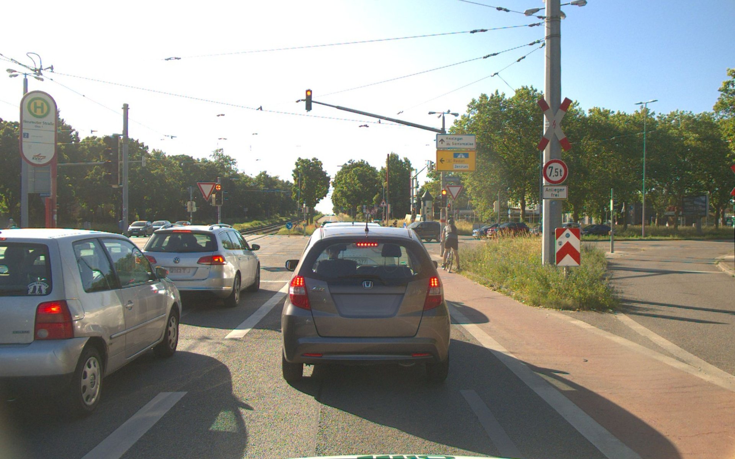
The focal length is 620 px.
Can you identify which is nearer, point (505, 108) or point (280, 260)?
point (280, 260)

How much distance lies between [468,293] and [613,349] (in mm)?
6488

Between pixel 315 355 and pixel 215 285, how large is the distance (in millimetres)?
5804

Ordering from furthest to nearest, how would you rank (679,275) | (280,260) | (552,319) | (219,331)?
(280,260), (679,275), (552,319), (219,331)

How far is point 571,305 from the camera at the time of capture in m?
12.2

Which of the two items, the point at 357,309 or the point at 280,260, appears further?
the point at 280,260

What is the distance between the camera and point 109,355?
17.0 ft

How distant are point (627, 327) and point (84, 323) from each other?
8.11m

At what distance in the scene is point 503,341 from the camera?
8.43 m

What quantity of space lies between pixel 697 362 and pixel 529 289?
592 cm

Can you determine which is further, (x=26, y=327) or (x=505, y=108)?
(x=505, y=108)

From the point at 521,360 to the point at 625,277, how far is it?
13.3 m

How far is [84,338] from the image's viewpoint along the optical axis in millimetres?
4803

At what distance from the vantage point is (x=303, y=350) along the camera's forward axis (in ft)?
18.7

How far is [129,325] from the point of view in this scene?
562cm

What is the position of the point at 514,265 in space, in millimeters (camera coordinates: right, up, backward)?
(3655, -977, -16044)

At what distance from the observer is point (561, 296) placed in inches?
491

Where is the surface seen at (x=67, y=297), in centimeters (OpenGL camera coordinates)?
(-234, -53, -472)

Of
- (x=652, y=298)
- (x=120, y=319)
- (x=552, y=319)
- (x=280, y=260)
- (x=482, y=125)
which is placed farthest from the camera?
(x=482, y=125)

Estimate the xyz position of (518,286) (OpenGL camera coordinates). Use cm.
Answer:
(336, -135, -1436)

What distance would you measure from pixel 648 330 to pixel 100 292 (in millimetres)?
7916

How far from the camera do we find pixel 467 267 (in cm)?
2018

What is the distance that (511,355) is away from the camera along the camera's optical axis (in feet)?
24.8
